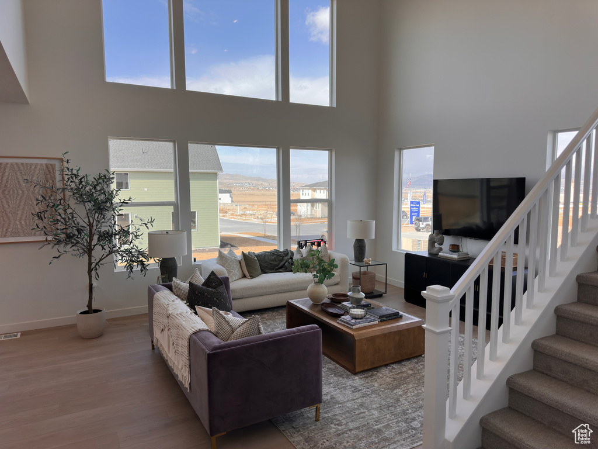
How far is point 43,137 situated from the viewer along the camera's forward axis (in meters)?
4.50

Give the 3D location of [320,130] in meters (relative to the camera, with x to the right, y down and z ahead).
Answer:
(0.34, -1.52, 6.23)

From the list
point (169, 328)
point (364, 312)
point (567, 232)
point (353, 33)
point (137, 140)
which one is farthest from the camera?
point (353, 33)

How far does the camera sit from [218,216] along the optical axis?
566 cm

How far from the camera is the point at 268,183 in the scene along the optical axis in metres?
6.05

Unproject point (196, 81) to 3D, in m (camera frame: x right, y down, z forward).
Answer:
(-1.43, -1.99, 5.39)

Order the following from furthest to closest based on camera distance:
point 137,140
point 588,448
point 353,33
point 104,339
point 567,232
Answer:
point 353,33
point 137,140
point 104,339
point 567,232
point 588,448

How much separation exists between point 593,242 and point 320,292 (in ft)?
7.68

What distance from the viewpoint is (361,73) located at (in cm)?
649

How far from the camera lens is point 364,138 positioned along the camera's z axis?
6602 millimetres

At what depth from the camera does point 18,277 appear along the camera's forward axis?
4.50m

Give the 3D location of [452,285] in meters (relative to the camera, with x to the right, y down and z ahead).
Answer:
(1.88, 0.74, 4.75)

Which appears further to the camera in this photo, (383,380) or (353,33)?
(353,33)

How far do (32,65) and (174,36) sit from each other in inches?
67.3

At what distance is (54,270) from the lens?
4660 mm

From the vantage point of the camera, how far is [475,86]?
506cm

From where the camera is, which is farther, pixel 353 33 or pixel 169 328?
pixel 353 33

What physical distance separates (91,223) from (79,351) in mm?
1382

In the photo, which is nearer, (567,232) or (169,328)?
(567,232)

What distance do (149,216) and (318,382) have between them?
351 cm

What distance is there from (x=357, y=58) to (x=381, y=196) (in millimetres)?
2320

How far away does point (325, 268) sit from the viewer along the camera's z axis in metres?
3.87

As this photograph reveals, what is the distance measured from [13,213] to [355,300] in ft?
13.0
